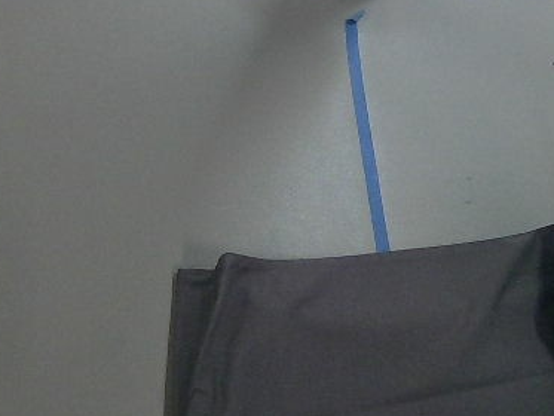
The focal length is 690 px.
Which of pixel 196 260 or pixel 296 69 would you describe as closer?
pixel 196 260

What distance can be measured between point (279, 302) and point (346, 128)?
14.8cm

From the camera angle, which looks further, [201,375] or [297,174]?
[297,174]

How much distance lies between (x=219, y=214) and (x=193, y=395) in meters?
0.120

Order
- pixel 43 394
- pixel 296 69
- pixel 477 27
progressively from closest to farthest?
pixel 43 394
pixel 296 69
pixel 477 27

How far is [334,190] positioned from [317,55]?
0.376 ft

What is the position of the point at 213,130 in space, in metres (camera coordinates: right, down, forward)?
(-0.044, -0.053, 0.481)

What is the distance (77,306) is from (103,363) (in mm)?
37

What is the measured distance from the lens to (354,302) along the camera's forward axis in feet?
1.461

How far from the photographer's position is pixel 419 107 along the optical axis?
53.4 cm

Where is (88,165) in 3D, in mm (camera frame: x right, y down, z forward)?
(-120, -27, 448)

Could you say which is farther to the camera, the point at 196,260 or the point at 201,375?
the point at 196,260

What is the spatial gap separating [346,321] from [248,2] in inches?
10.18

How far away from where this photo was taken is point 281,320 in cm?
42.7

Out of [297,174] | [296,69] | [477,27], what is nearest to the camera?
[297,174]

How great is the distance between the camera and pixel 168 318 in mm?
416

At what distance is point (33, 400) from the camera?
379 millimetres

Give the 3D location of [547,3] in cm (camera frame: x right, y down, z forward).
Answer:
(24.2, -18.3, 61.9)

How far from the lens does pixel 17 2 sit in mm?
490

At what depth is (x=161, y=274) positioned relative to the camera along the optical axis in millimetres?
428

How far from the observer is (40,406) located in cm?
37.8

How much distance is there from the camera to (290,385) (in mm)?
411

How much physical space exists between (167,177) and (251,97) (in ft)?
0.299
